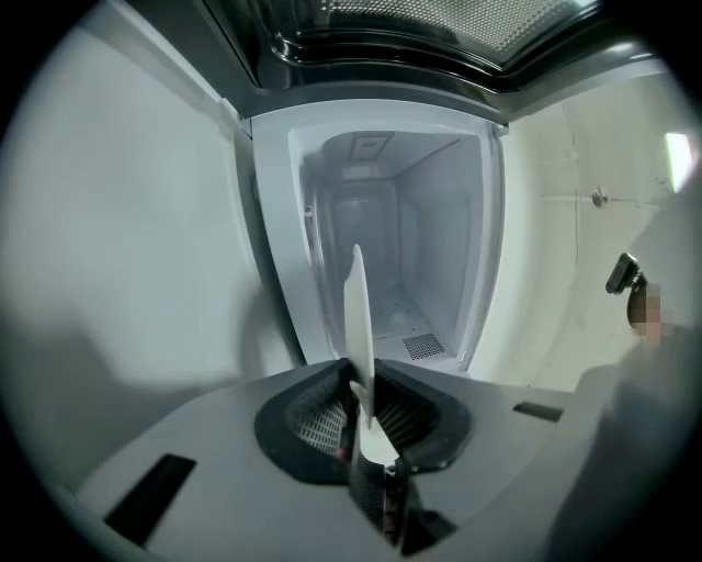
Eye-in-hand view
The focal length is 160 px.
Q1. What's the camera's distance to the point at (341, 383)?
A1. ~0.095 meters.

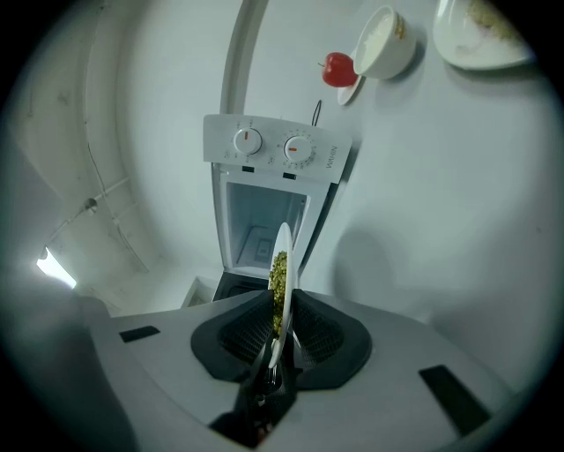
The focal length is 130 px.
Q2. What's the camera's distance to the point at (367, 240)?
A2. ~0.147 meters.

